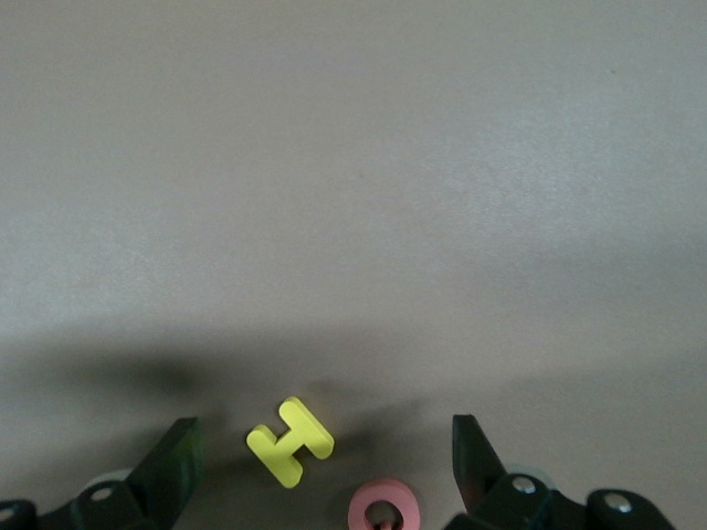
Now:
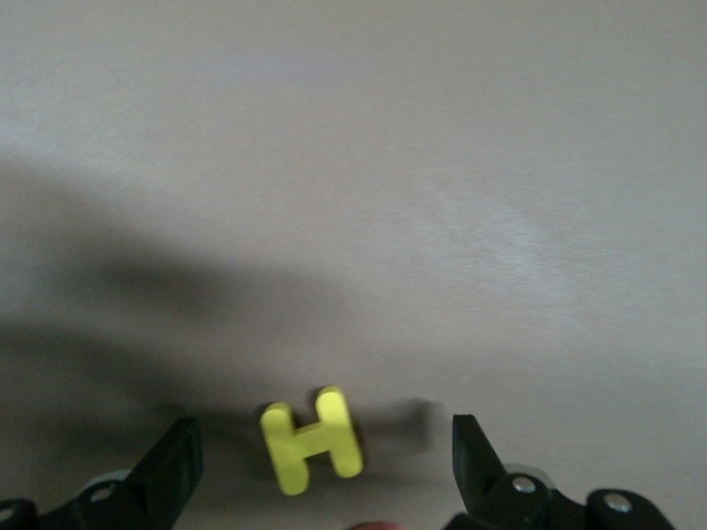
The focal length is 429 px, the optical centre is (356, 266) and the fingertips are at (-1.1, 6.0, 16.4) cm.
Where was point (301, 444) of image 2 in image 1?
[283, 447]
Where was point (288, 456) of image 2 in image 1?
[280, 460]
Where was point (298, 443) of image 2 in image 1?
[281, 447]
